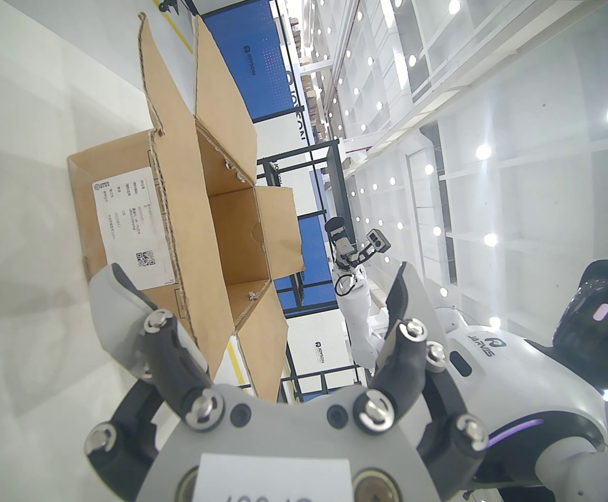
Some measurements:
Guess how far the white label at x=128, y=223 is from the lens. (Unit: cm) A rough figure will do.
24 centimetres.

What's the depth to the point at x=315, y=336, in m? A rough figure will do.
3.55 metres.

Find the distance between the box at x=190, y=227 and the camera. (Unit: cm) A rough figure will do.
14 centimetres.

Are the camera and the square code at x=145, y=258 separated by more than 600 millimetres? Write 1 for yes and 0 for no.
0

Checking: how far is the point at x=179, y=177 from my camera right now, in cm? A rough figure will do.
14 centimetres.

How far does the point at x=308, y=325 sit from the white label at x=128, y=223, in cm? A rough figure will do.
351 centimetres.

